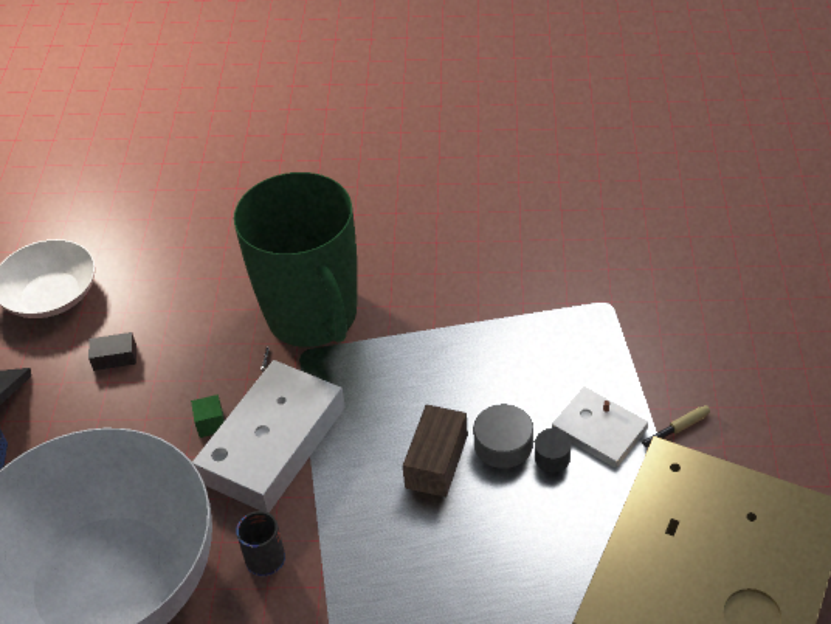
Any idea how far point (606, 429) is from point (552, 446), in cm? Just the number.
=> 5
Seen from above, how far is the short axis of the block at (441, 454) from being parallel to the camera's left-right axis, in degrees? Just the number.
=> 22
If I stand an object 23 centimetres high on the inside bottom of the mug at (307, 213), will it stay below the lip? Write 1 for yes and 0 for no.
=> 0
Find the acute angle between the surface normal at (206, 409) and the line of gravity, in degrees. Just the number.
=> 1
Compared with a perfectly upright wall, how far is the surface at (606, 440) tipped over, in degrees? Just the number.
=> 90
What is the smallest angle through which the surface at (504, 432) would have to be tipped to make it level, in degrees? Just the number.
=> 0
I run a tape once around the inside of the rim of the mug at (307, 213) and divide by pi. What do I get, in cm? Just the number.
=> 10
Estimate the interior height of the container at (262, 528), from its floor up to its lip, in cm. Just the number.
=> 3
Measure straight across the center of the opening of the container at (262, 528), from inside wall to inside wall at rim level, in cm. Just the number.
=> 3
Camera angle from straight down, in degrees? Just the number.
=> 41
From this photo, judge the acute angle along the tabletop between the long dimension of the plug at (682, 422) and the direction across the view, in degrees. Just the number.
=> 29
